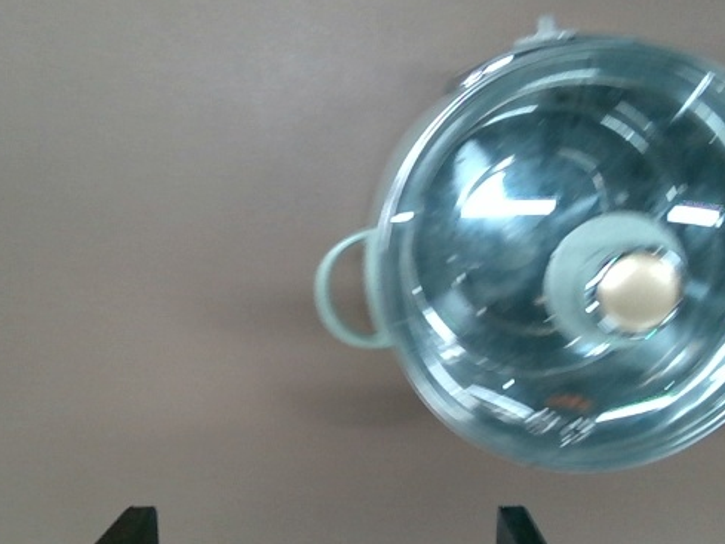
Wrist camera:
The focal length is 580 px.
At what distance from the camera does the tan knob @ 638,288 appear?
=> Approx. 0.261m.
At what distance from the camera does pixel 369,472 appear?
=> Approx. 0.488m.
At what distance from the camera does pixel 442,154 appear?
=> Approx. 0.324m.
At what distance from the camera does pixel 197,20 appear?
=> Approx. 0.426m.
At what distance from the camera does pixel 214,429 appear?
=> Approx. 0.481m.
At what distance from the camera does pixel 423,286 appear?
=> Approx. 0.346m.
